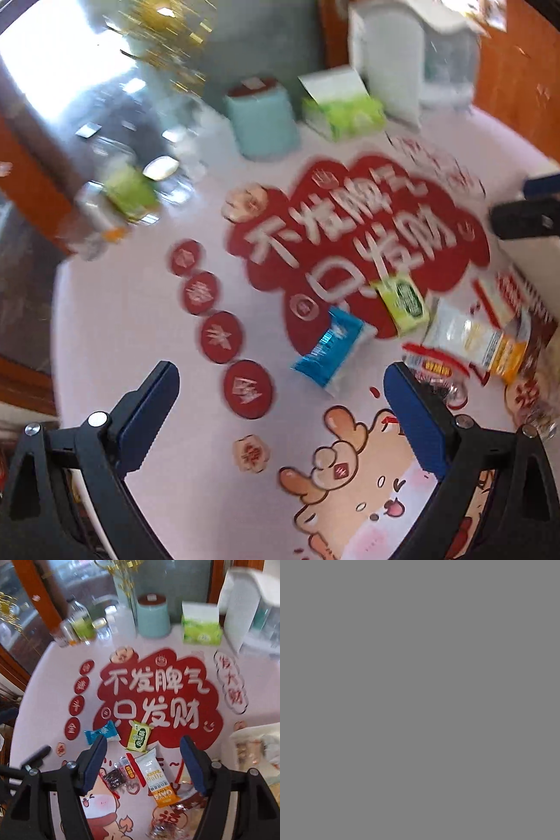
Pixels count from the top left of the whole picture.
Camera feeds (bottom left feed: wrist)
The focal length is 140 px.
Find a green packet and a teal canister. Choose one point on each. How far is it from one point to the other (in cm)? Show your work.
Green packet: at (139, 736), depth: about 28.9 cm
Teal canister: at (154, 616), depth: about 36.0 cm
Offset in the image plane: about 32.8 cm
Depth offset = 36.0 - 28.9 = 7.1 cm
Distance = sqrt(offset in the image plane^2 + depth offset^2) = sqrt(32.8^2 + 7.1^2) = 33.6 cm
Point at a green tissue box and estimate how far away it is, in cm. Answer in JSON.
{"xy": [200, 626], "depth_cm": 35.8}
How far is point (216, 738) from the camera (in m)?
0.282
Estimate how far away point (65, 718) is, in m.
0.349
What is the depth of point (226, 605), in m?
0.312
